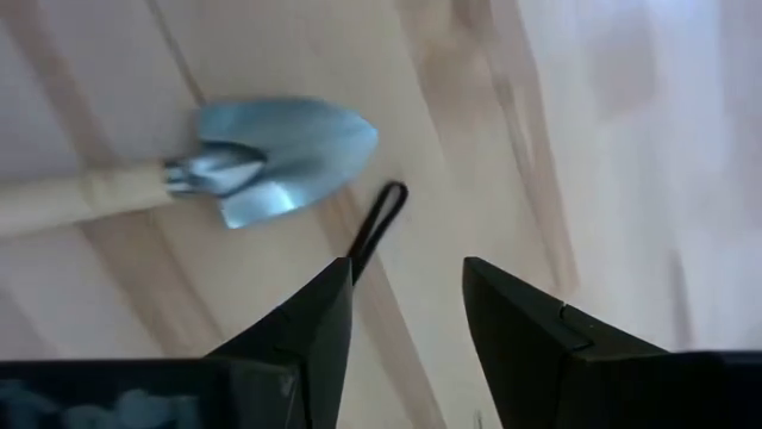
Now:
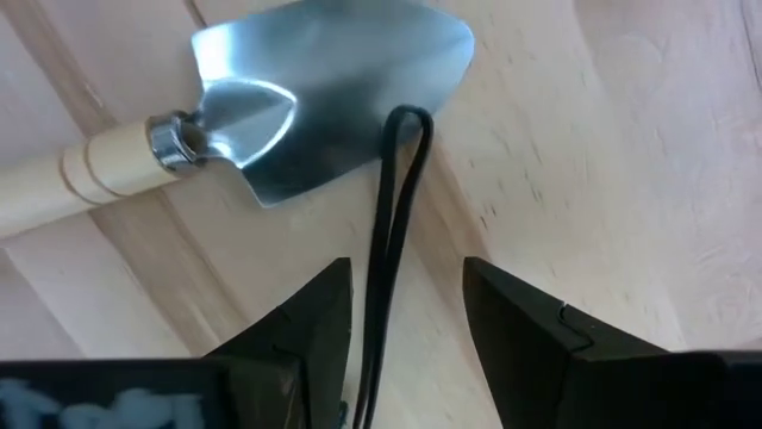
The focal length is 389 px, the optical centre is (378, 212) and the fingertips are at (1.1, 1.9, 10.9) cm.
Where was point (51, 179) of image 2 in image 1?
[72, 194]
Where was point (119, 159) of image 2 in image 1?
[134, 184]
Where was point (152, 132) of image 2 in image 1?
[165, 168]
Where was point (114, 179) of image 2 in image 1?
[127, 197]
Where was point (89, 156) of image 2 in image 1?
[107, 180]
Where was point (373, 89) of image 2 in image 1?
[317, 153]
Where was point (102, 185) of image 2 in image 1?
[115, 201]
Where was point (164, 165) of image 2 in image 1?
[168, 191]
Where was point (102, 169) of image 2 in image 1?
[118, 190]
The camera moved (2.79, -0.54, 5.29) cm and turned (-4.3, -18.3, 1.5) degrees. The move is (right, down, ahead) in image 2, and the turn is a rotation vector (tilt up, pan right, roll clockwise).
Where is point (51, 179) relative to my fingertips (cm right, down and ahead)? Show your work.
In image 1: (72, 194)
Lens distortion: small
With the camera's turn undone = (72, 194) rotated by (4.3, 18.3, -1.5) degrees = (236, 175)
Parallax in x = 236 - 51 = 185 px
Pixels from centre = 236 - 378 = -142 px
Depth = (focal length * move right - pixels from centre * move ahead) / parallax = (389 * 2.79 - (-142) * 5.29) / 185 = (1085.31 - (-751.18)) / 185 = 1836.49 / 185 = 9.9 cm
Right of the camera = (x - centre x) * depth / focal length = (51 - 378) * 9.9 / 389 = -8.3 cm
Down from the camera = (y - centre y) * depth / focal length = (179 - 212) * 9.9 / 389 = -0.8 cm
Offset = (right, down, depth) - fingertips = (-8.3, -0.8, 9.9) - (1.1, 1.9, 10.9) = (-9.4, -2.7, -1.0) cm
Between the fingers? no
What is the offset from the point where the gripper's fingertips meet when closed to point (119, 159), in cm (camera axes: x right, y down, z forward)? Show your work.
In image 1: (134, 184)
Lens distortion: small
With the camera's turn undone = (134, 184) rotated by (4.3, 18.3, -1.5) degrees = (281, 164)
Parallax in x = 281 - 119 = 162 px
Pixels from centre = 281 - 378 = -97 px
Depth = (focal length * move right - pixels from centre * move ahead) / parallax = (389 * 2.79 - (-97) * 5.29) / 162 = (1085.31 - (-513.13)) / 162 = 1598.44 / 162 = 9.9 cm
Right of the camera = (x - centre x) * depth / focal length = (119 - 378) * 9.9 / 389 = -6.6 cm
Down from the camera = (y - centre y) * depth / focal length = (159 - 212) * 9.9 / 389 = -1.3 cm
Offset = (right, down, depth) - fingertips = (-6.6, -1.3, 9.9) - (1.1, 1.9, 10.9) = (-7.7, -3.2, -1.0) cm
Between the fingers? no
